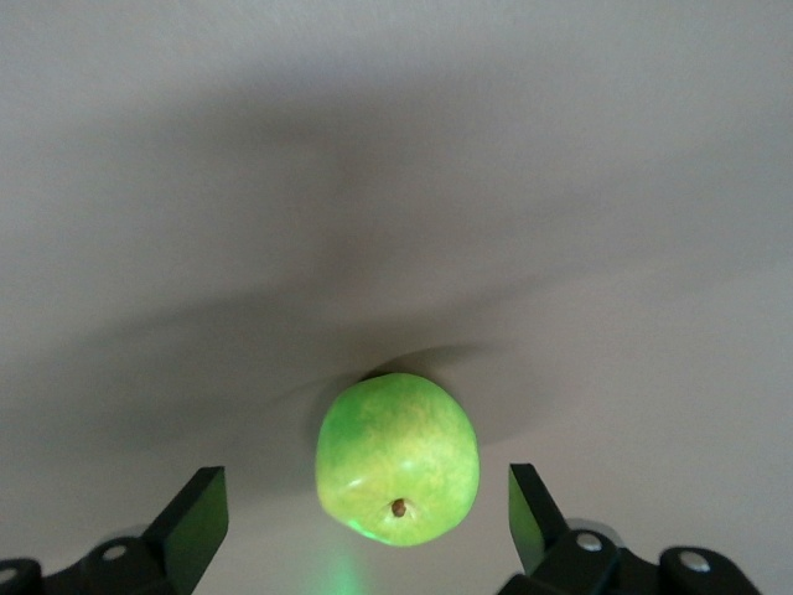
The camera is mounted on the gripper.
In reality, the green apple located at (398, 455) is 8 centimetres wide.
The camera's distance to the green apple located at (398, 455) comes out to 22 centimetres.
